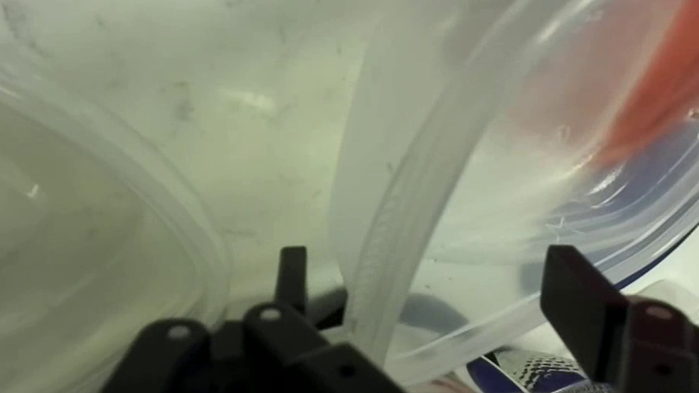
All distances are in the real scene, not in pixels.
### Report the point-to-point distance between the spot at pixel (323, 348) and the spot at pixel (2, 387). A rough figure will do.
about 24 centimetres

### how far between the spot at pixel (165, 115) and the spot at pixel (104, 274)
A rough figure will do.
about 8 centimetres

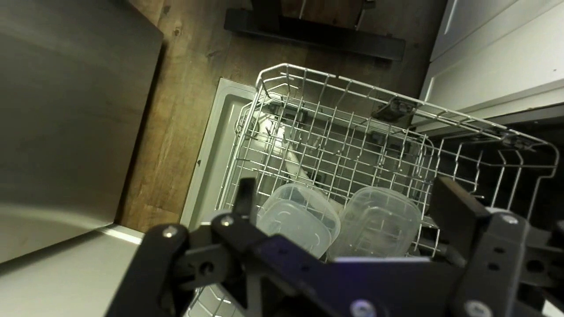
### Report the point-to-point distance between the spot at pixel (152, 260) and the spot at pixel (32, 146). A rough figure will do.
about 89 centimetres

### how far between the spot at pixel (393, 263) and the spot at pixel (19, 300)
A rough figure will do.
about 92 centimetres

